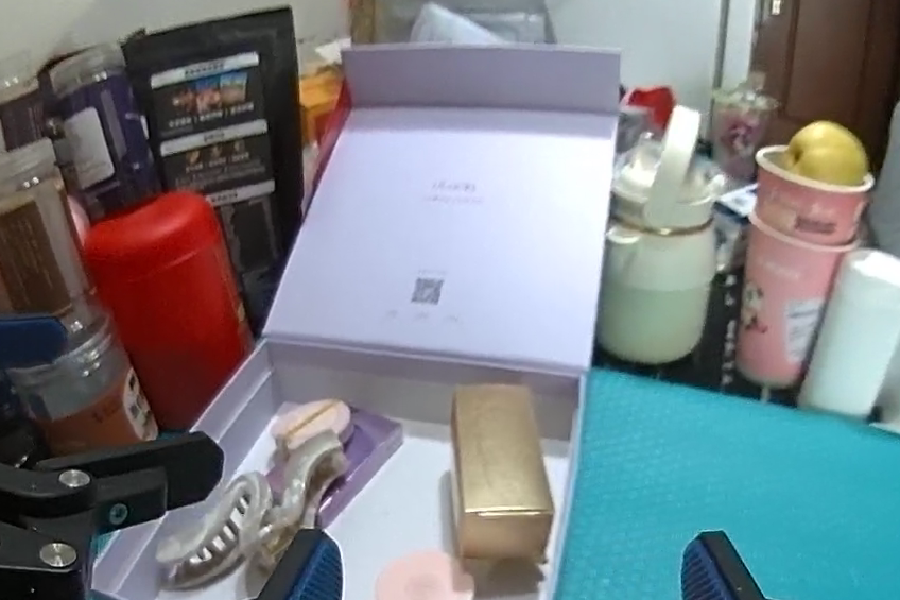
The real width of the gold box located at (504, 506) is roughly 4.6 centimeters.
The direct distance between the gold box located at (504, 506) and the white roll located at (876, 290) works out to 28.8 centimeters.
